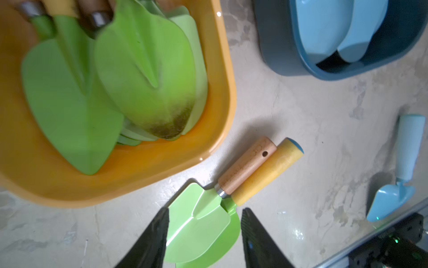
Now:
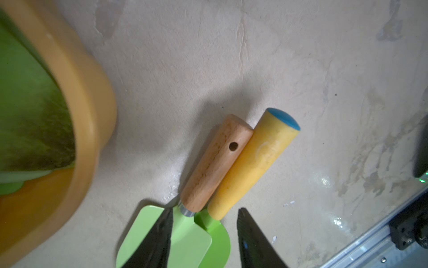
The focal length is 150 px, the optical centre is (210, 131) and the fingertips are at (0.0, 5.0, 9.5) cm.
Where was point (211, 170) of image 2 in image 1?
[247, 165]
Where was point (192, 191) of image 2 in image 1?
[230, 178]
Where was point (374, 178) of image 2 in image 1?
[340, 210]
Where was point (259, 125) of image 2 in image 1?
[280, 145]
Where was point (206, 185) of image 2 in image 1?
[241, 175]
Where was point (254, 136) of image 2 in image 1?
[277, 151]
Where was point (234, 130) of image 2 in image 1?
[267, 144]
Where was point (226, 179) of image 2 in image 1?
[253, 175]
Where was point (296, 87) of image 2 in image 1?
[300, 130]
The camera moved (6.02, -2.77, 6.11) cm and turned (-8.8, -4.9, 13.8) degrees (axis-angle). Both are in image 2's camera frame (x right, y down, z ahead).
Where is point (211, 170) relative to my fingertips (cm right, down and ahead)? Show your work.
In image 1: (247, 165)
Lens distortion: small
Corrected for the turn = (247, 165) rotated by (8.8, 4.9, -13.8) degrees = (264, 131)
Shift in x = 264 - 211 = 53 px
Pixels from centre = 264 - 210 = 54 px
Depth = (focal length · move right - pixels from centre · move ahead) / shift = (150 · 6.02 - 54 · 6.11) / 53 = (903 - 329.94) / 53 = 573.06 / 53 = 10.8 cm
Right of the camera ≈ 0.1 cm
Down from the camera ≈ 2.6 cm
Offset = (right, down, depth) - fingertips = (0.1, 2.6, 10.8) - (0.0, 5.0, 9.5) = (0.1, -2.4, 1.3) cm
Would the fingertips close on that exact spot? no
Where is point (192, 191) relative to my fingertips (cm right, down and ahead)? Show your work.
In image 1: (230, 178)
Lens distortion: small
Corrected for the turn = (230, 178) rotated by (8.8, 4.9, -13.8) degrees = (250, 147)
Shift in x = 250 - 192 = 58 px
Pixels from centre = 250 - 210 = 40 px
Depth = (focal length · move right - pixels from centre · move ahead) / shift = (150 · 6.02 - 40 · 6.11) / 58 = (903 - 244.4) / 58 = 658.6 / 58 = 11.4 cm
Right of the camera ≈ -1.3 cm
Down from the camera ≈ 4.3 cm
Offset = (right, down, depth) - fingertips = (-1.3, 4.3, 11.4) - (0.0, 5.0, 9.5) = (-1.3, -0.7, 1.9) cm
Would the fingertips close on that exact spot? no
